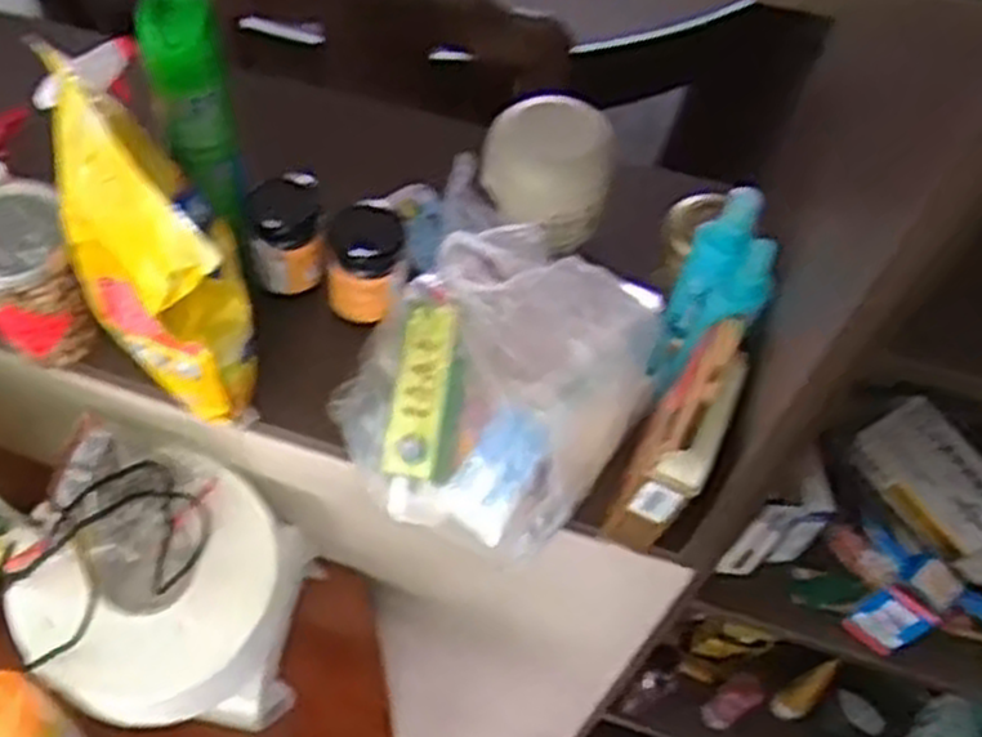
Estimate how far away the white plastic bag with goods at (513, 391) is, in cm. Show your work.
Endpoints: (576, 255), (405, 523)
Physical span ~ 24.4 cm
Apparent span = sqrt((576 - 405)**2 + (523 - 255)**2) = 318 px
Focal length ~ 1030 px
Distance from the camera = focal length * physical span / apparent span = 1030 * 24.4 / 318 = 79.0 cm
